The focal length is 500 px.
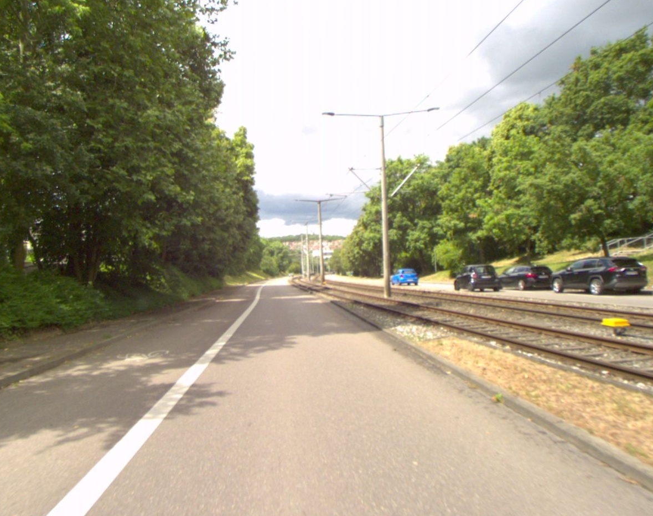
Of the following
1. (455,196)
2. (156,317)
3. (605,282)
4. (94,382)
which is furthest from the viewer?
(455,196)

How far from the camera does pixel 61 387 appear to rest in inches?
294

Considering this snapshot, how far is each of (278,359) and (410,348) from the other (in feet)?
8.57

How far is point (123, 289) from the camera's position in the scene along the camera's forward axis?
21679mm

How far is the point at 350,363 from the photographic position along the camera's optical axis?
897 cm

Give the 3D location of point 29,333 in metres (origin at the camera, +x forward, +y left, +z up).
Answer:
(11.27, 7.12, -1.79)

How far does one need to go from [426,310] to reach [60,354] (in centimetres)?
1308

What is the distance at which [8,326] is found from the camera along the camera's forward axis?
10839mm

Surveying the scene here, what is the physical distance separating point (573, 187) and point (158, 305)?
24.0 meters

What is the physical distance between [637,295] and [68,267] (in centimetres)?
2496

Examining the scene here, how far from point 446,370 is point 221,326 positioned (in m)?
9.76

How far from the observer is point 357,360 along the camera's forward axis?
9.20 m

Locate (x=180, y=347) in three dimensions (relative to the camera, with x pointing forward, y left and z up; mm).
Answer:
(11501, 3512, -2114)

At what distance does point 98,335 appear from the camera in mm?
13175

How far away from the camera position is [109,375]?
27.5 ft

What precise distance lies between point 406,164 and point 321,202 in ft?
35.6

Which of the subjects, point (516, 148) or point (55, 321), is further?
point (516, 148)

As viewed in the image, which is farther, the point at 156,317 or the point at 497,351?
the point at 156,317

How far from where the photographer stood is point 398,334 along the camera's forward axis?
11936 millimetres

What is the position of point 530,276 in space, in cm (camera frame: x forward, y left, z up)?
(2845, -1079, -105)

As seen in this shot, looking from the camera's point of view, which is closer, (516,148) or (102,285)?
(102,285)

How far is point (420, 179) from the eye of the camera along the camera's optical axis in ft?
190

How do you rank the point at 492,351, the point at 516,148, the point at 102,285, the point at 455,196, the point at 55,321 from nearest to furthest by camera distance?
the point at 492,351 → the point at 55,321 → the point at 102,285 → the point at 516,148 → the point at 455,196
